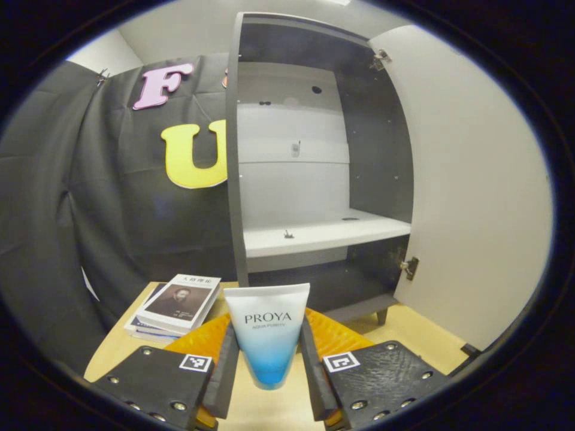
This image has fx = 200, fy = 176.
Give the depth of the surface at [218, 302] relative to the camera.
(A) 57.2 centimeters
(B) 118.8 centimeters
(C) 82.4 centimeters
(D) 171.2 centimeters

A

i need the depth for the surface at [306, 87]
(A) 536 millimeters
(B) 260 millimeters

A

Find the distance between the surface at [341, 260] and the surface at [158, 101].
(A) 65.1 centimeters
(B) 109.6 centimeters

B

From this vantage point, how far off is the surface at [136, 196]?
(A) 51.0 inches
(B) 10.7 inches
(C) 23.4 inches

C

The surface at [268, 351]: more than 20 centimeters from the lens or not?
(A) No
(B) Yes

A

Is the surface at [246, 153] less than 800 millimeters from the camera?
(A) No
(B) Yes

B

